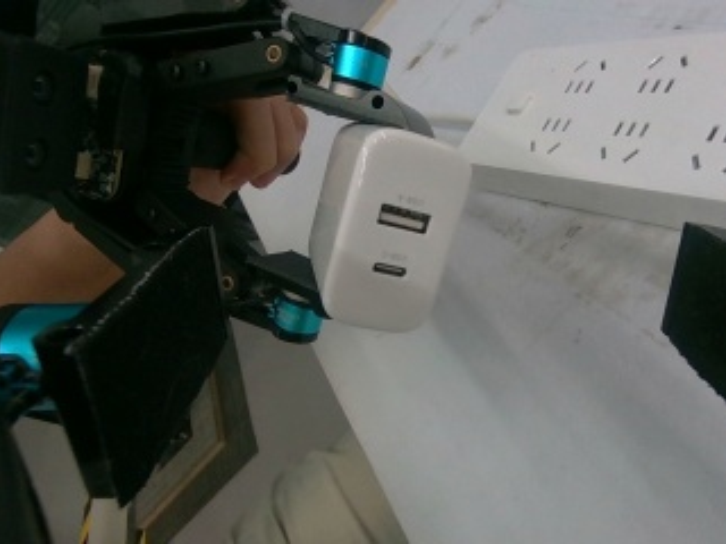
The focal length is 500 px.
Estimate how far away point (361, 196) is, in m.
0.11
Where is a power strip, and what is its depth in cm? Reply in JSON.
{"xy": [695, 125], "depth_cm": 20.6}
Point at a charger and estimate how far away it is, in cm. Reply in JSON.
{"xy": [384, 227], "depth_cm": 11.5}
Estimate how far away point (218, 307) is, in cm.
9.6
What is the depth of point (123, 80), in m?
0.15
